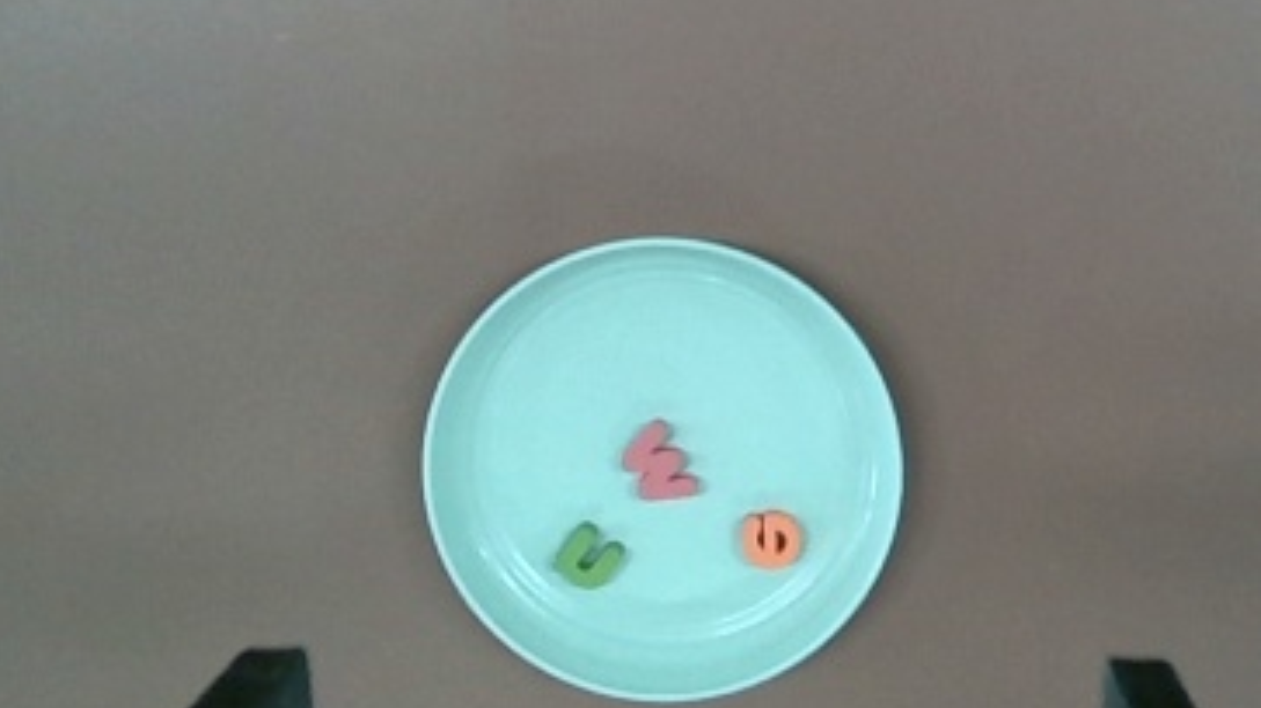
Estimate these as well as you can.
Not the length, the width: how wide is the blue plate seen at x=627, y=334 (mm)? 198
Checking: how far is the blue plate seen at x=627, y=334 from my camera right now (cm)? 56.8
